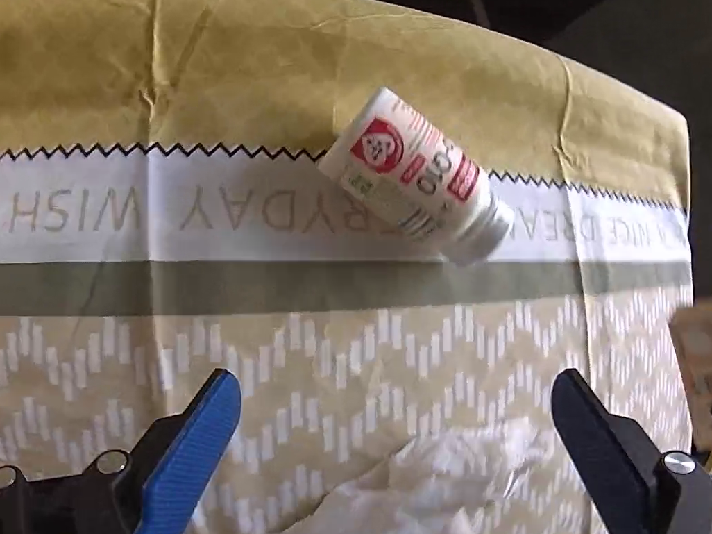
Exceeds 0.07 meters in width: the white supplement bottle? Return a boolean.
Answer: False
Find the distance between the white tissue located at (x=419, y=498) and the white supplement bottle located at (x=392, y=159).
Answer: About 0.137 meters.
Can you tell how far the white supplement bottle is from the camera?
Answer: About 0.158 meters.
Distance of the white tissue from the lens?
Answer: About 0.158 meters.
